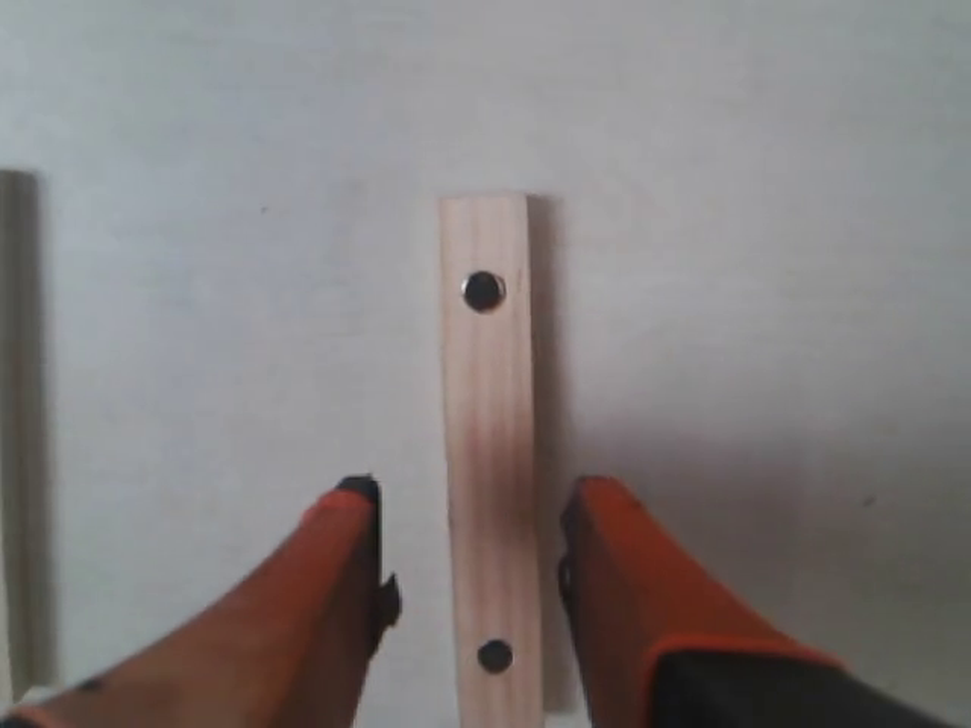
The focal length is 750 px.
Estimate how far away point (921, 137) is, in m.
0.142
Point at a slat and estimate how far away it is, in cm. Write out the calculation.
Pixel: (487, 348)
Edge pixels: (447, 463), (532, 460)
Apparent span = sqrt((532 - 447)^2 + (463 - 460)^2) = 85 px
Physical span: about 1.6 cm
Distance = focal length * physical span / apparent span = 750 * 1.6 / 85 = 14.1 cm
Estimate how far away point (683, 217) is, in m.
0.146
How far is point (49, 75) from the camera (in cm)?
14.3
